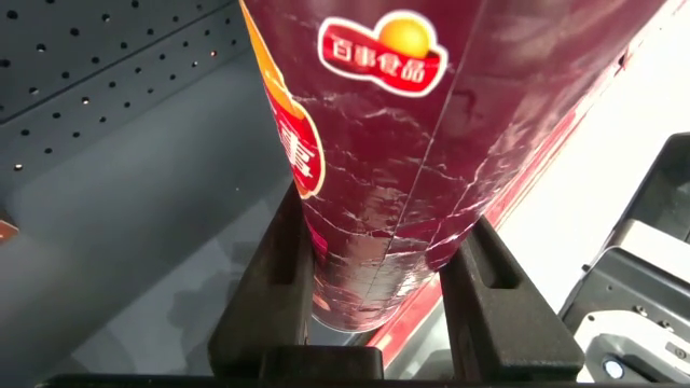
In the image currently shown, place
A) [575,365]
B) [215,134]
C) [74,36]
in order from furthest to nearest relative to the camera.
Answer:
[215,134] → [74,36] → [575,365]

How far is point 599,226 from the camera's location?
46.7cm

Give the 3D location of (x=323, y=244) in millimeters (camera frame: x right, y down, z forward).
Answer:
(-4, 11, 82)

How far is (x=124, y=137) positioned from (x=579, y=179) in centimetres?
55.2

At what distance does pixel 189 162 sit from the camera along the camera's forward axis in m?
0.324

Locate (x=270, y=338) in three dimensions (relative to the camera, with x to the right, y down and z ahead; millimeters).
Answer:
(-14, 27, 68)

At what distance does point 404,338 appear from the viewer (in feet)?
0.878

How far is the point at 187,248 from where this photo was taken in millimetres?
283

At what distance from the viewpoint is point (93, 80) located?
0.298 meters

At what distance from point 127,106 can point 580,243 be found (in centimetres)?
54.2

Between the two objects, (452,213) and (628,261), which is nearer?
(452,213)

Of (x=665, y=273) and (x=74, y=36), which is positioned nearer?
(x=74, y=36)

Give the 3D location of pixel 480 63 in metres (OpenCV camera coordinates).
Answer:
(0.015, -0.015, 0.039)

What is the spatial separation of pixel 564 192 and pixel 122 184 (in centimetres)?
51.5

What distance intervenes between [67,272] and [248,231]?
5.40 inches

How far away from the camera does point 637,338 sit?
1.251ft

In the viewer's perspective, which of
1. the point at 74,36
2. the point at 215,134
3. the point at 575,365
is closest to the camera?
the point at 575,365

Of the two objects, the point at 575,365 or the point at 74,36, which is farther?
the point at 74,36

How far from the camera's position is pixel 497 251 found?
0.280 ft

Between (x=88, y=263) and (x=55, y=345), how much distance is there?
5.9 centimetres

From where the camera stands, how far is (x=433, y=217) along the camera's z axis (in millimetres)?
64

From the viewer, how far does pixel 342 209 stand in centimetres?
6.7

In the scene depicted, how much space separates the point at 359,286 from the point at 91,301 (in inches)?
10.17
